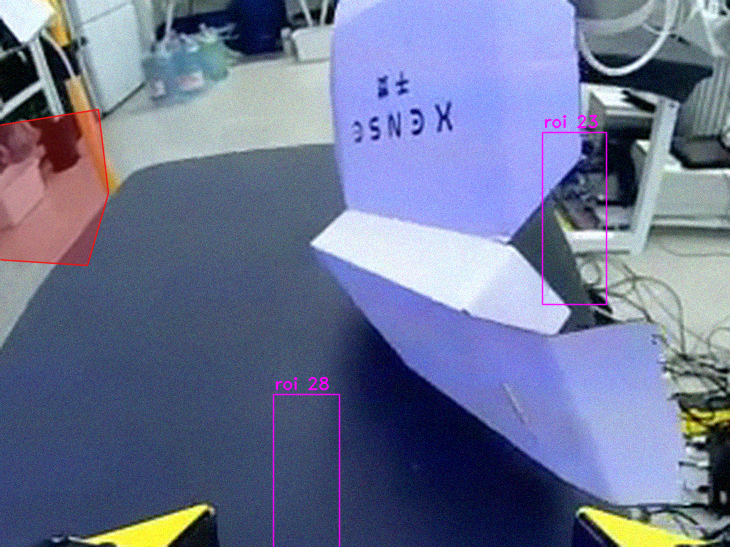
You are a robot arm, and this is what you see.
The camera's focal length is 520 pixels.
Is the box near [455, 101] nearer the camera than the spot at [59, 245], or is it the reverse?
the box near [455, 101]
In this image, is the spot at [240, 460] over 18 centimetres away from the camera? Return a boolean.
true
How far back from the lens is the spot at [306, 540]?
about 32.9 centimetres
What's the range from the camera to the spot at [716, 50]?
about 141.1 centimetres
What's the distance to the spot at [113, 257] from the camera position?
about 64.4 centimetres
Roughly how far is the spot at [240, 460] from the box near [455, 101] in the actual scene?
about 31.2 centimetres
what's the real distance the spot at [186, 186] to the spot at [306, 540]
about 59.2 centimetres
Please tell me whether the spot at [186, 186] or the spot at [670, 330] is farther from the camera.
the spot at [670, 330]
